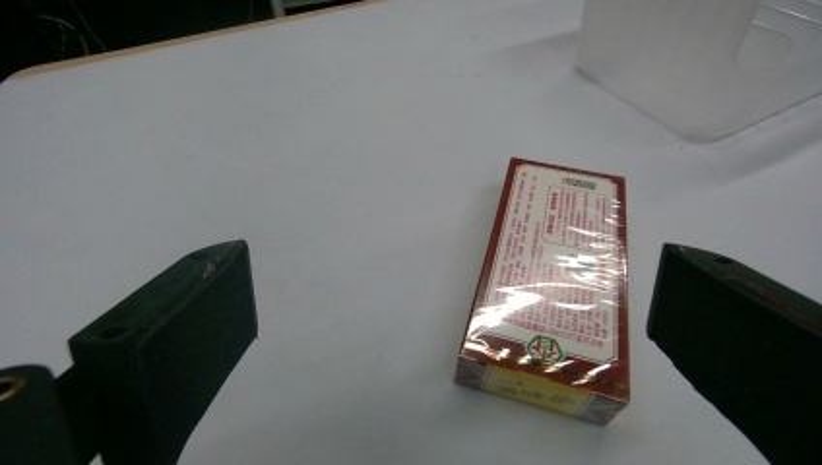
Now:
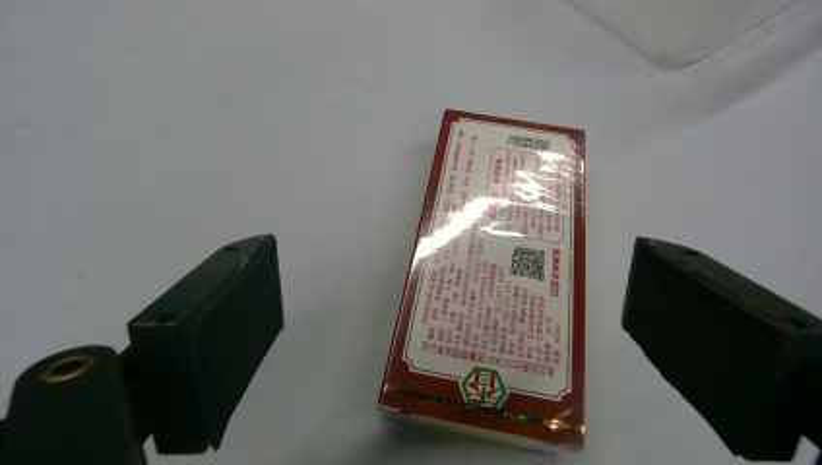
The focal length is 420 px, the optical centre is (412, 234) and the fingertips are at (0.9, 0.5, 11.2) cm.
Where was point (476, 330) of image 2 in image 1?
[537, 309]
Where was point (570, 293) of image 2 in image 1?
[615, 290]
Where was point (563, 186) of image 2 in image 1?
[607, 215]
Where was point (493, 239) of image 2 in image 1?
[551, 247]
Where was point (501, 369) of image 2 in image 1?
[558, 338]
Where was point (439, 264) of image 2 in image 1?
[507, 261]
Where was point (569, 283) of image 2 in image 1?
[613, 283]
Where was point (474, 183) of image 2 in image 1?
[534, 208]
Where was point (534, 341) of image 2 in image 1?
[585, 321]
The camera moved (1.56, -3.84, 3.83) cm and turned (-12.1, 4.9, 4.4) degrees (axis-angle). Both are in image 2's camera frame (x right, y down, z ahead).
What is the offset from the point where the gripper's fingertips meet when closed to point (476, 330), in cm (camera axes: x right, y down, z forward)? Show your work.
Same point in image 1: (537, 309)
Lens distortion: small
Without the rotation = (537, 309) rotated by (12.1, -4.9, -4.4) degrees = (499, 211)
Shift in y = 211 - 330 = -119 px
Pixels from centre = 211 - 234 = -23 px
Depth = (focal length * move down - pixels from centre * move ahead) / shift = (420 * (-3.84) - (-23) * 3.83) / (-119) = (-1612.8 - (-88.09)) / (-119) = -1524.71 / (-119) = 12.8 cm
Right of the camera = (x - centre x) * depth / focal length = (476 - 412) * 12.8 / 420 = 2.0 cm
Down from the camera = (y - centre y) * depth / focal length = (330 - 234) * 12.8 / 420 = 2.9 cm
From the fingertips = (right, down, depth) - fingertips = (2.0, 2.9, 12.8) - (0.9, 0.5, 11.2) = (1.1, 2.4, 1.6) cm
Would closing now pinch that exact spot? no
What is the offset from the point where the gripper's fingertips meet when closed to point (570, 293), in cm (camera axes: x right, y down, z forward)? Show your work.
Same point in image 1: (615, 290)
Lens distortion: small
Without the rotation = (615, 290) rotated by (12.1, -4.9, -4.4) degrees = (572, 187)
Shift in y = 187 - 293 = -106 px
Pixels from centre = 187 - 234 = -47 px
Depth = (focal length * move down - pixels from centre * move ahead) / shift = (420 * (-3.84) - (-47) * 3.83) / (-106) = (-1612.8 - (-180.01)) / (-106) = -1432.79 / (-106) = 13.5 cm
Right of the camera = (x - centre x) * depth / focal length = (570 - 412) * 13.5 / 420 = 5.1 cm
Down from the camera = (y - centre y) * depth / focal length = (293 - 234) * 13.5 / 420 = 1.9 cm
From the fingertips = (right, down, depth) - fingertips = (5.1, 1.9, 13.5) - (0.9, 0.5, 11.2) = (4.2, 1.4, 2.3) cm
Would closing now pinch that exact spot? no
